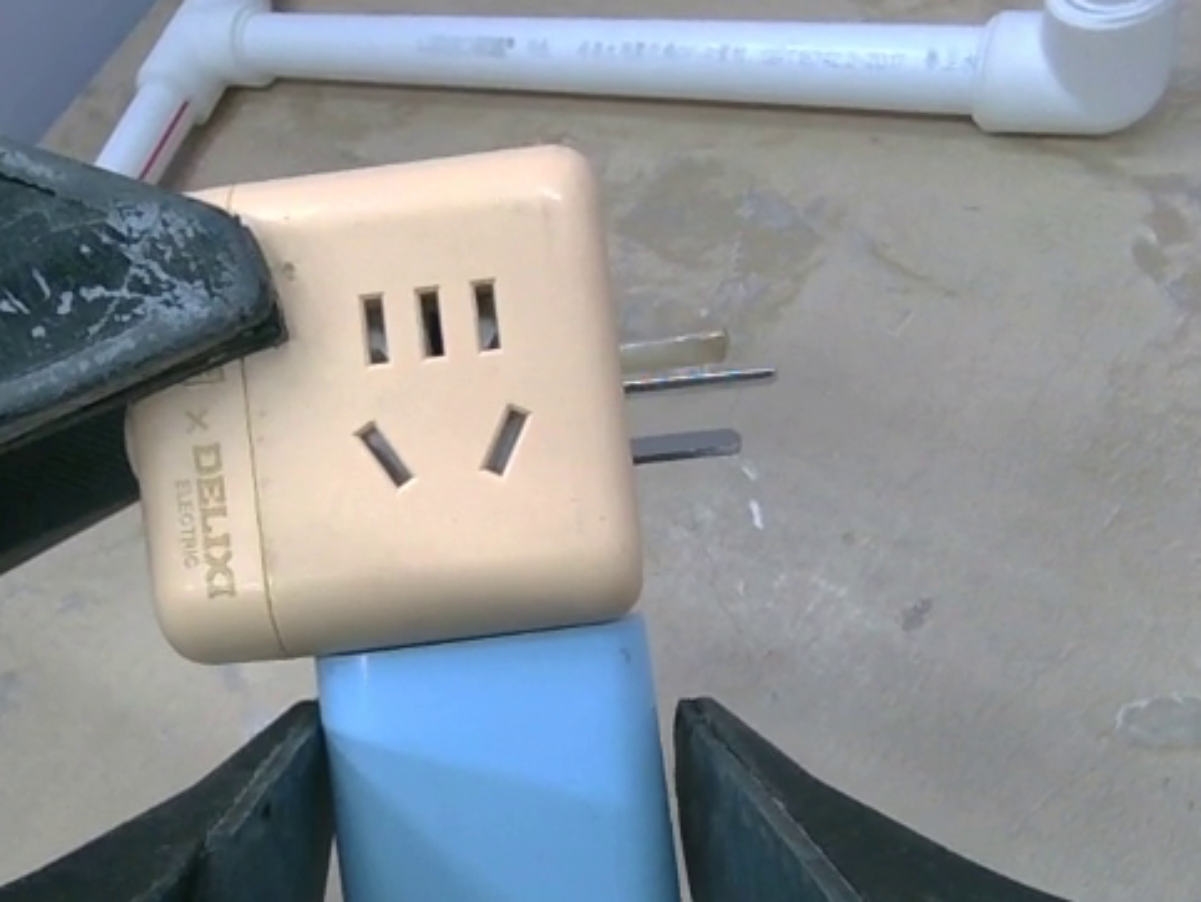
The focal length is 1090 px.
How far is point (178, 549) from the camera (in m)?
0.12
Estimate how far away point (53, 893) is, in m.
0.08
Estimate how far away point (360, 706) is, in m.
0.13
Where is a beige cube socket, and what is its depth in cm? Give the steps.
Position in the image: (387, 472)
Opposite edges: (127, 437), (619, 378)
Size in the image = √((619 - 127)² + (437 - 378)²) = 496 px
Actual size ≈ 5.6 cm
Distance = focal length × actual size / size in the image = 1090 × 5.6 / 496 = 12.3 cm
